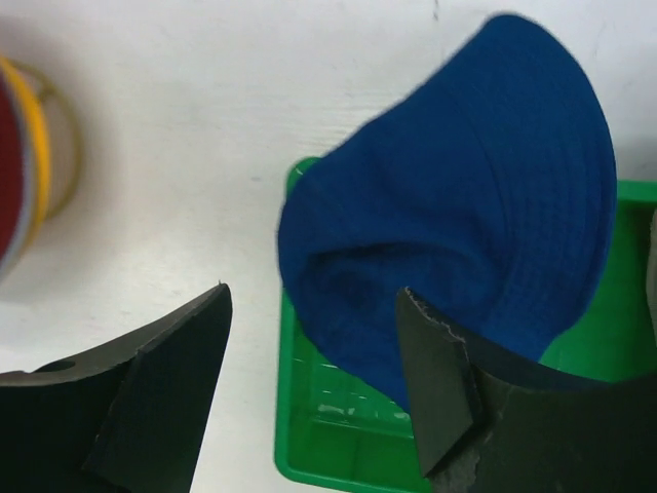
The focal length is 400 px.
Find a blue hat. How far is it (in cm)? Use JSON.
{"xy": [470, 197], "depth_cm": 20.9}
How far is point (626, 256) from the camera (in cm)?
28.9
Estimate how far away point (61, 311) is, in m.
0.39
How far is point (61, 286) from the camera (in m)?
0.39
